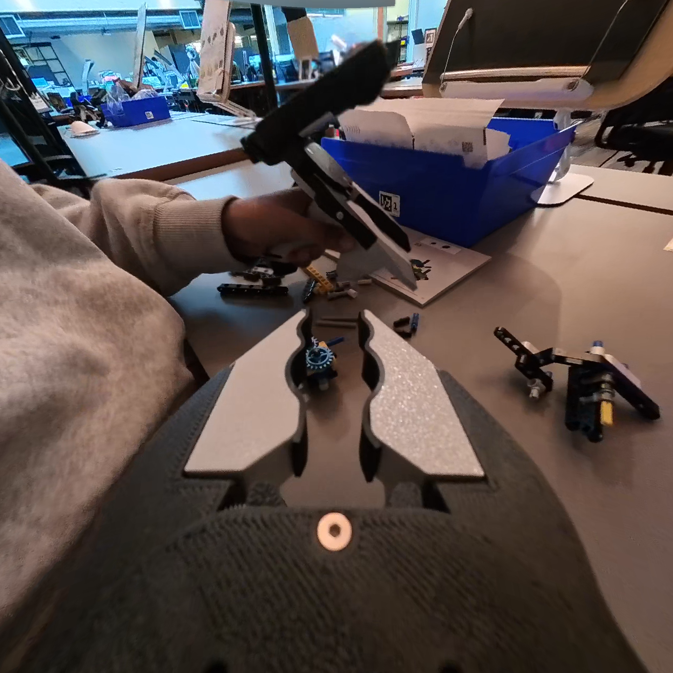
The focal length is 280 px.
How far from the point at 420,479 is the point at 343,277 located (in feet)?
0.781

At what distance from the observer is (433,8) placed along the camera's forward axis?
4.690 metres

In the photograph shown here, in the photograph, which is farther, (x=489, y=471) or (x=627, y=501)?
(x=627, y=501)

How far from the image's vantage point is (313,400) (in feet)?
0.717

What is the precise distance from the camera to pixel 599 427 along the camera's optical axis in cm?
16.3

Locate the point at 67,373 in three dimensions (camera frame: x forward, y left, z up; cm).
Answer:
(15.9, 15.2, -2.1)

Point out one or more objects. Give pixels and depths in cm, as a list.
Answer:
- black beam (251, 289): 32.6 cm
- larger black assembly (582, 379): 19.0 cm
- blue bin (455, 189): 32.4 cm
- yellow beam (320, 280): 32.4 cm
- booklet (448, 269): 32.5 cm

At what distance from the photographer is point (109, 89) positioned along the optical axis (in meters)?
1.675

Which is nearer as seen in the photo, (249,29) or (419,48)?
(249,29)

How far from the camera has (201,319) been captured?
30.3cm

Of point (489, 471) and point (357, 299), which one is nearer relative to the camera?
point (489, 471)

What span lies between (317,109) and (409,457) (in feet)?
0.828

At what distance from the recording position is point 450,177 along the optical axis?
1.054 ft

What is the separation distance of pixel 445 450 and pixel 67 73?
23.345 feet

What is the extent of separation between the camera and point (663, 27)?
284mm

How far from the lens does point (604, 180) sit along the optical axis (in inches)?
19.02

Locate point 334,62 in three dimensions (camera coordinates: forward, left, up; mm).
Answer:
(3568, 29, 3466)

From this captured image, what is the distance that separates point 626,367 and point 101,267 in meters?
0.394
